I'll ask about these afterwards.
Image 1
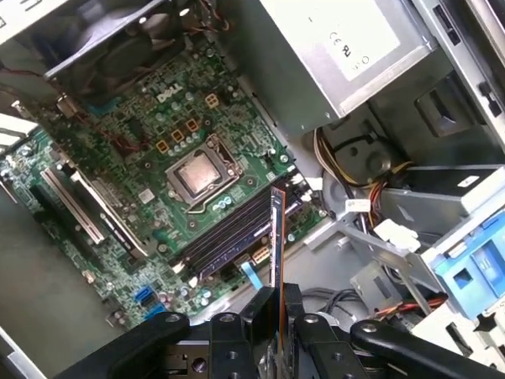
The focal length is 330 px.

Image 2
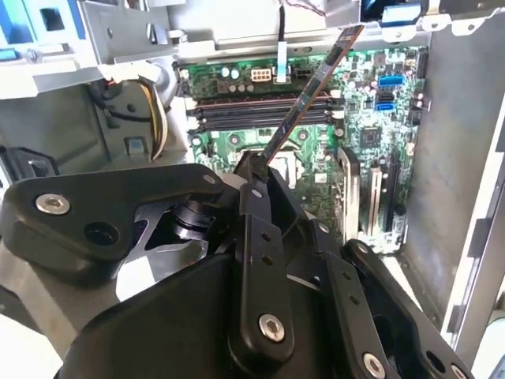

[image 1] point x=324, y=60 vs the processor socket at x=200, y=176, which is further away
the processor socket at x=200, y=176
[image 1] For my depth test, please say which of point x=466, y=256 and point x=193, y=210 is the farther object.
point x=193, y=210
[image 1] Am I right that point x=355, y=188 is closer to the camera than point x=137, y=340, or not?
no
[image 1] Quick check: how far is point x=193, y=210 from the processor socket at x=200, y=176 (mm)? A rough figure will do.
37 millimetres
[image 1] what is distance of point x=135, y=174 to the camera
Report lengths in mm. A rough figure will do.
337 millimetres
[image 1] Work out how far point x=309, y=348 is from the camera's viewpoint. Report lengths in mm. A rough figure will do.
96 millimetres
